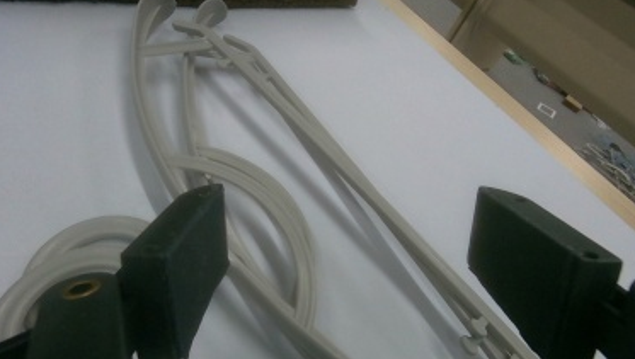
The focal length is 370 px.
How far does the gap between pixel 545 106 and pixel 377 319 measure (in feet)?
7.503

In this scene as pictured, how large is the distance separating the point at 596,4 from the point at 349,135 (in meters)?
1.463

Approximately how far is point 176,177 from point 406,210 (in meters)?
0.155

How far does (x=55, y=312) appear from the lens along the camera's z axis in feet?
0.192

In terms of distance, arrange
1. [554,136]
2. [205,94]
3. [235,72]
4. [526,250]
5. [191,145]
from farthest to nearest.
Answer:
[554,136]
[235,72]
[205,94]
[191,145]
[526,250]

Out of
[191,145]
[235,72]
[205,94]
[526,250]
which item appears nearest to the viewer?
[526,250]

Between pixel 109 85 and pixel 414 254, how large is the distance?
0.750ft

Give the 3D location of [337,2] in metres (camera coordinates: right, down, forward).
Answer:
(0.024, -0.209, 0.437)

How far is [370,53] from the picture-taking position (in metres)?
0.398

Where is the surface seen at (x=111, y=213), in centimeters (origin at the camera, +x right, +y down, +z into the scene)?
(-10.9, 1.8, 19.4)

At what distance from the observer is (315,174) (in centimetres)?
26.0

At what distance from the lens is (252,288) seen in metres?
0.184

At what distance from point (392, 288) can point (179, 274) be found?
0.564 feet

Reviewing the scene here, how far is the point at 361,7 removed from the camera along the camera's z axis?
1.540ft

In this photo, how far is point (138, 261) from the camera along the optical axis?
0.065m

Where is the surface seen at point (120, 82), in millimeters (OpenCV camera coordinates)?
(-138, -68, 256)

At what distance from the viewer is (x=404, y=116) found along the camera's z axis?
34.1cm

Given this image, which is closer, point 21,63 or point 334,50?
point 21,63

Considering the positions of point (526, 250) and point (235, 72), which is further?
point (235, 72)

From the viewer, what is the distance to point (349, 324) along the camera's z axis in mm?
197

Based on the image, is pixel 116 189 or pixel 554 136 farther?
pixel 554 136

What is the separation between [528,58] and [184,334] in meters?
1.753

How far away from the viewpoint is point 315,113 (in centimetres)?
30.4
